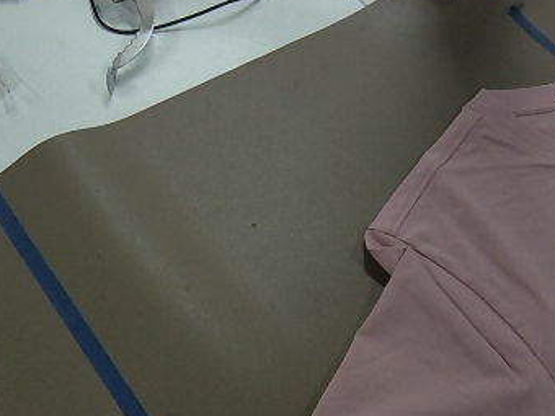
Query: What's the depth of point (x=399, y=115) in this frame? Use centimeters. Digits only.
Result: 52.3
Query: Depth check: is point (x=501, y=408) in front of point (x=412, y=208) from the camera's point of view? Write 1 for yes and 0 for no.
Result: 1
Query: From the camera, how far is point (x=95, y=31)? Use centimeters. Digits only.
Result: 69.9
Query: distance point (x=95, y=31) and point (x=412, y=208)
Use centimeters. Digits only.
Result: 37.0
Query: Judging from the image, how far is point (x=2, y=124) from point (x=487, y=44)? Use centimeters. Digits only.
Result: 38.4
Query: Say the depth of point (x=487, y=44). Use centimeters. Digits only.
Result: 57.2
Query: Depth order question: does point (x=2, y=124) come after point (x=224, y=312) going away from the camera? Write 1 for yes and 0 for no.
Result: 1
